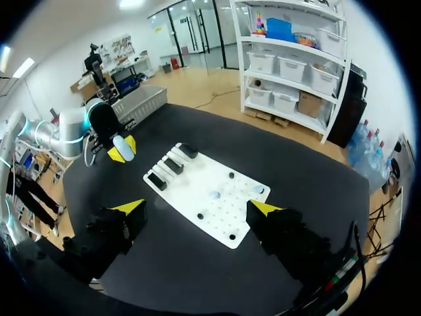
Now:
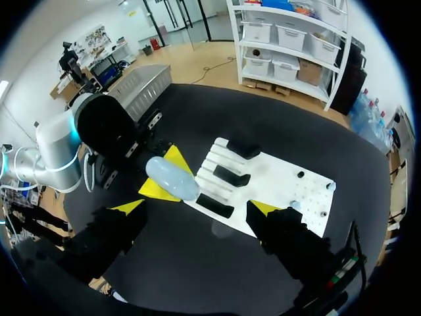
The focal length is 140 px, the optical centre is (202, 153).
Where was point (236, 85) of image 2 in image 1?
[238, 113]
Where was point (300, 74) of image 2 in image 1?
[300, 106]
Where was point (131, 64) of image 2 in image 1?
[149, 79]
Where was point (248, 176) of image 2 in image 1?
[183, 166]
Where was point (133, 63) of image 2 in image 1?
[151, 78]
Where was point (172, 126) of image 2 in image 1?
[154, 133]
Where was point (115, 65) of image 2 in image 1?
[134, 76]
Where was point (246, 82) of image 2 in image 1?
[247, 111]
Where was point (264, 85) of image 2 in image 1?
[264, 115]
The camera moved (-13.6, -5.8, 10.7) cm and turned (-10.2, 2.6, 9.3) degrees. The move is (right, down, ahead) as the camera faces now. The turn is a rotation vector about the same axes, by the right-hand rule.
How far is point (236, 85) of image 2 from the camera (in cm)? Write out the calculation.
Same point in image 1: (238, 113)
Lens distortion: too large to triangulate
Depth by eye ≈ 152.9 cm
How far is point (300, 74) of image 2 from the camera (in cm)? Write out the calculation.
Same point in image 1: (300, 106)
Lens distortion: too large to triangulate
Depth by eye ≈ 107.4 cm
